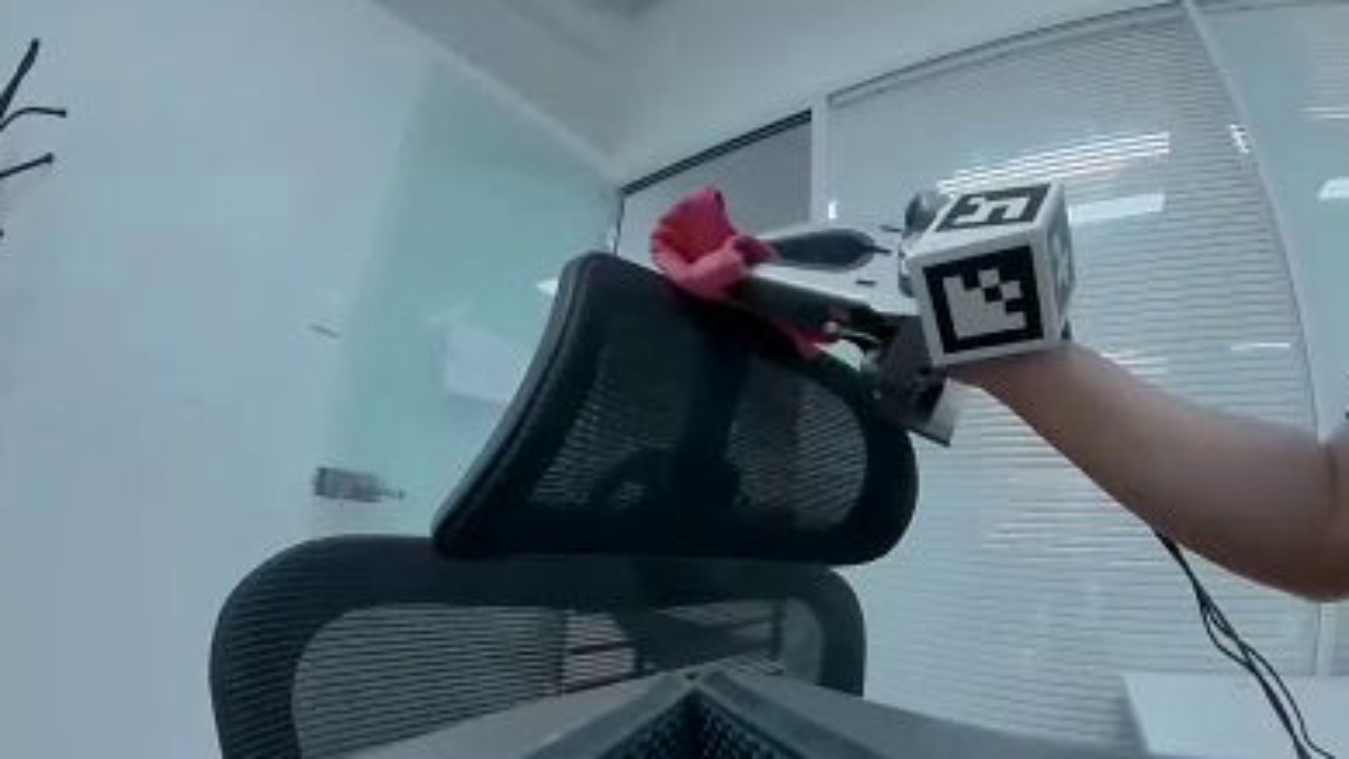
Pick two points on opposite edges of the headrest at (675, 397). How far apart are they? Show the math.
Real span ≈ 16.4 cm
Endpoints: (673, 553), (678, 293)
Span in pixels = sqrt((678 - 673)^2 + (553 - 293)^2) = 260 px
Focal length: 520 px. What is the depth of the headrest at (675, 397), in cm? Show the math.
Distance from the camera = focal length * real span / span in pixels = 520 * 16.4 / 260 = 32.8 cm
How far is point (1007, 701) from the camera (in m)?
0.908
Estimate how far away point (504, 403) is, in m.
1.628
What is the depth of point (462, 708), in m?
0.256
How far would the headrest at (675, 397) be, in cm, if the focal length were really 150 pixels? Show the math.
Distance from the camera = focal length * real span / span in pixels = 150 * 16.4 / 260 = 9.5 cm
